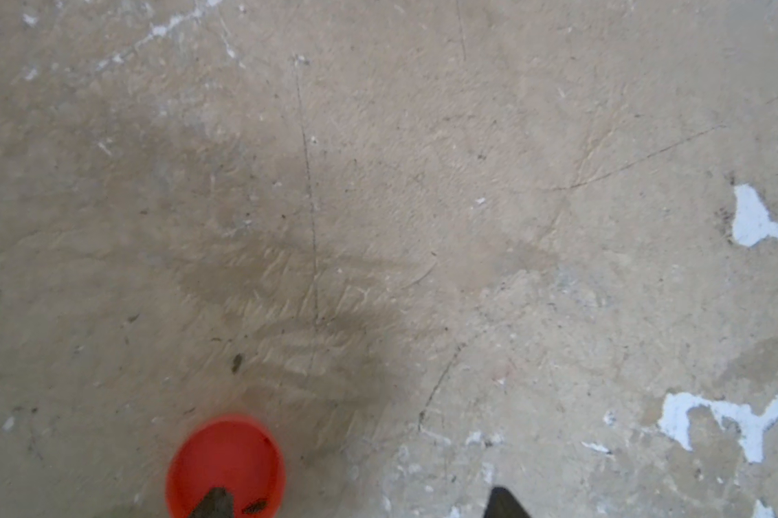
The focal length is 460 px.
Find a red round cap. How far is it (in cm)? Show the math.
Pixel: (228, 455)
Edge pixels: (172, 460), (283, 490)
Apparent size = √((283 − 172)² + (490 − 460)²) = 115 px
True size ≈ 2.7 cm
Depth = focal length × true size / apparent size = 460 × 2.7 / 115 = 10.8 cm
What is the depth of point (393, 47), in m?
0.13
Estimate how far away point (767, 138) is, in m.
0.17
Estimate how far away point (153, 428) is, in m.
0.11
